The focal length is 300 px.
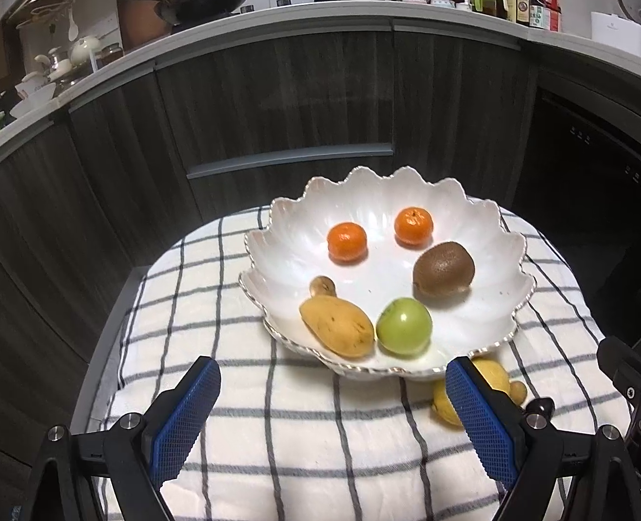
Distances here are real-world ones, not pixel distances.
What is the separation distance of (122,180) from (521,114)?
121.8 cm

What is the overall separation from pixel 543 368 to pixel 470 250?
0.16 meters

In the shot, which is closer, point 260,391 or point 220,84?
point 260,391

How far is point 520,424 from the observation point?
6.1 cm

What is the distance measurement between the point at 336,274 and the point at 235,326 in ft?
0.41

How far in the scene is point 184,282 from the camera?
1.191ft

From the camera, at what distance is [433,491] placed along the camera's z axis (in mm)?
163

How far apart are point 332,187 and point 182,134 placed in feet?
1.89

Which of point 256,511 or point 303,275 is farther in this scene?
point 303,275

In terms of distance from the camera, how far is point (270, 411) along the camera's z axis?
0.764 feet

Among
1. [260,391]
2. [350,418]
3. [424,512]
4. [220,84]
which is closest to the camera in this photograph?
[424,512]

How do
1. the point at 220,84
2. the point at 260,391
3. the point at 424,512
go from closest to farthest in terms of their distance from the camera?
the point at 424,512 < the point at 260,391 < the point at 220,84

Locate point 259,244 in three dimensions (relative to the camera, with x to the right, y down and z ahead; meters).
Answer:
(-0.064, -0.017, 0.310)

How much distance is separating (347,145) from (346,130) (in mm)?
44

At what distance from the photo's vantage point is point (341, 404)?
233 mm

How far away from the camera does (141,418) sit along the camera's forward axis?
0.217 ft

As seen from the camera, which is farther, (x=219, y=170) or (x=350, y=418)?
(x=219, y=170)

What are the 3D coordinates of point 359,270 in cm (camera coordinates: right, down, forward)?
(4.3, 1.2, 33.5)

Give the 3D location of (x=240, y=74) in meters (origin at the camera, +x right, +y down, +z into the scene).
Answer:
(-0.200, -0.457, 0.615)

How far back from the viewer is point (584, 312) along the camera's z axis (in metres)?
0.25

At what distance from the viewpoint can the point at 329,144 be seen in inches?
29.76

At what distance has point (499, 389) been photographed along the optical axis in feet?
0.57

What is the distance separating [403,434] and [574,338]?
0.729ft
